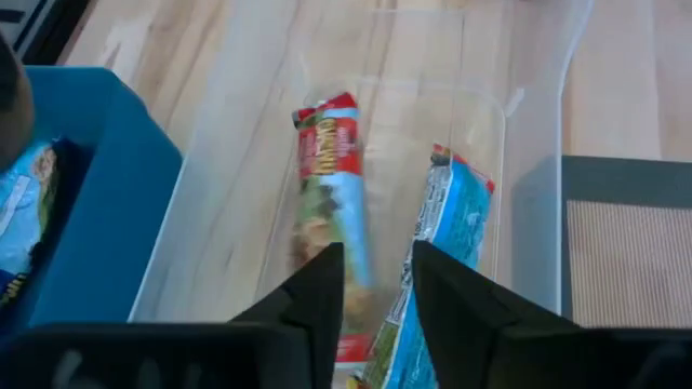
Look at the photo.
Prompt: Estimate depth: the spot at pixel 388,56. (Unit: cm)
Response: About 22.3 centimeters.

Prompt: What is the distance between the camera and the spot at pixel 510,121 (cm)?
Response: About 19.9 centimeters.

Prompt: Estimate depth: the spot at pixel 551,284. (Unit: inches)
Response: About 6.7 inches.

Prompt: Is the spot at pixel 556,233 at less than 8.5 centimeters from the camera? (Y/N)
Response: N.

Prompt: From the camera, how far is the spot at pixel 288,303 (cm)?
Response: About 6.7 centimeters.

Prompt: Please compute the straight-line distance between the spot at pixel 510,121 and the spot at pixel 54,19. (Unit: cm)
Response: About 33.4 centimeters.

